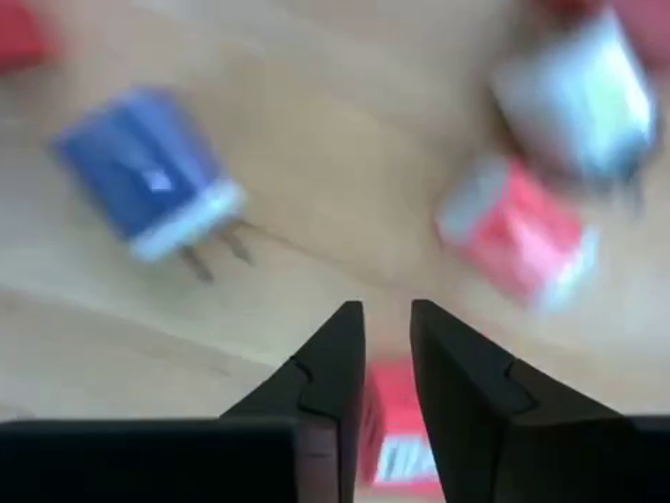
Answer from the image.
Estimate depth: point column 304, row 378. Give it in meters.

0.070 meters

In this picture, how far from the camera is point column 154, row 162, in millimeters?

106 millimeters

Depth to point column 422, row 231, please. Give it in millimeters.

148 millimeters

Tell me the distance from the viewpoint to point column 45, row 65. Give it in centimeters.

12.1 centimeters

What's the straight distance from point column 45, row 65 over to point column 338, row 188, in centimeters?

8.4 centimeters

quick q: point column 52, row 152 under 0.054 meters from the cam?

no

